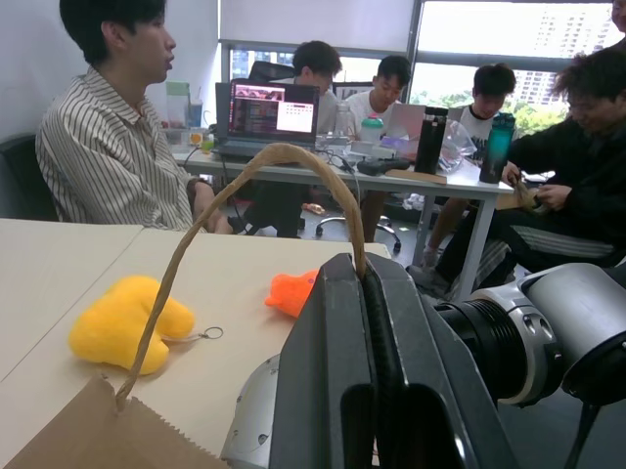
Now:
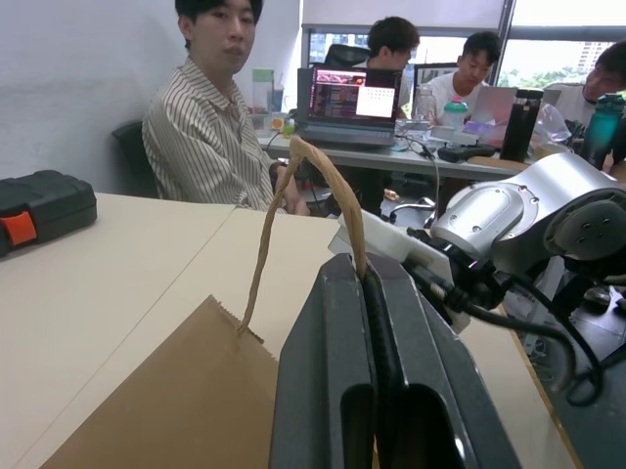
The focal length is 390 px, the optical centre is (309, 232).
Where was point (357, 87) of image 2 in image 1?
[276, 102]
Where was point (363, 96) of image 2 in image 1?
[283, 111]
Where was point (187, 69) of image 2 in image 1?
[90, 79]
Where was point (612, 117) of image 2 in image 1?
[506, 133]
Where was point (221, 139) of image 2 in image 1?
[131, 154]
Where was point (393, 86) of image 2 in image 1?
[312, 102]
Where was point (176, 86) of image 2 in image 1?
[76, 96]
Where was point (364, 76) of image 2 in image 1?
[283, 92]
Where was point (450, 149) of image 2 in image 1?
[368, 163]
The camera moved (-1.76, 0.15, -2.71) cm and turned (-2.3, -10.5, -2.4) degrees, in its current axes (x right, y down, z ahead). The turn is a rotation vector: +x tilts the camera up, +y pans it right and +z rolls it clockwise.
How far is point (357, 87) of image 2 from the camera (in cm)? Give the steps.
In image 1: (276, 102)
Lens distortion: small
Corrected for the turn = (276, 102) rotated by (2.3, 10.5, 2.4) degrees = (354, 84)
Disparity in x = 354 − 357 = -3 px, too small to triangulate
Depth ≈ 137.3 cm
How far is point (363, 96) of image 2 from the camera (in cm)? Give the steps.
In image 1: (283, 111)
Lens distortion: small
Corrected for the turn = (283, 111) rotated by (2.3, 10.5, 2.4) degrees = (360, 93)
Disparity in x = 360 − 363 = -3 px, too small to triangulate
Depth ≈ 137.4 cm
